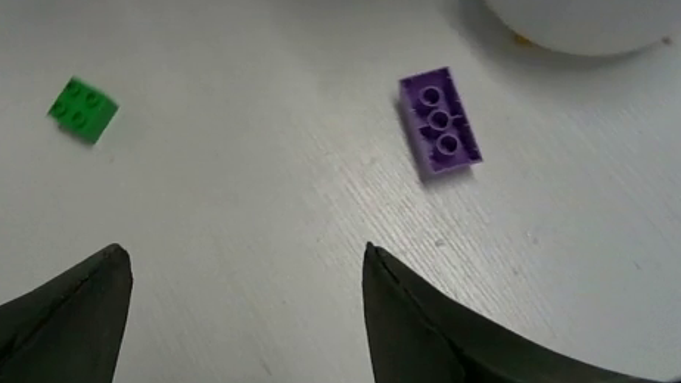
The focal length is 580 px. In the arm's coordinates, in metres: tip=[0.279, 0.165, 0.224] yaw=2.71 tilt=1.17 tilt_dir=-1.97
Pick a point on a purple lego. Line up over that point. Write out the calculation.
Purple lego: pixel (444, 146)
Where the gripper would land: (292, 318)
Gap right in the picture ≈ 0.095 m
Gap up in the picture ≈ 0.103 m
Picture right, in the arm's axes = (cos(yaw), sin(yaw)) = (cos(2.71), sin(2.71)) = (-0.908, 0.418)
Picture up, in the arm's axes = (-sin(yaw), cos(yaw)) = (-0.418, -0.908)
Move = gap right * picture right + gap up * picture up = 0.095 * (-0.908, 0.418) + 0.103 * (-0.418, -0.908) = (-0.129, -0.054) m
New position = tip + move = (0.279, 0.165) + (-0.129, -0.054) = (0.150, 0.111) m
Length of the move = sqrt((-0.129)^2 + (-0.054)^2) = 0.140 m
Lined up before moving (within 0.02 m)? 0.140 >= 0.02, so no
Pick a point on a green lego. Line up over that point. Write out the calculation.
Green lego: pixel (81, 109)
Where the gripper would land: (292, 318)
Gap right in the picture ≈ -0.138 m
Gap up in the picture ≈ 0.134 m
Picture right, in the arm's axes = (cos(yaw), sin(yaw)) = (cos(2.71), sin(2.71)) = (-0.908, 0.418)
Picture up, in the arm's axes = (-sin(yaw), cos(yaw)) = (-0.418, -0.908)
Move = gap right * picture right + gap up * picture up = -0.138 * (-0.908, 0.418) + 0.134 * (-0.418, -0.908) = (0.069, -0.179) m
New position = tip + move = (0.279, 0.165) + (0.069, -0.179) = (0.348, -0.014) m
Length of the move = sqrt(0.069^2 + (-0.179)^2) = 0.192 m
Lined up before moving (within 0.02 m)? 0.192 >= 0.02, so no
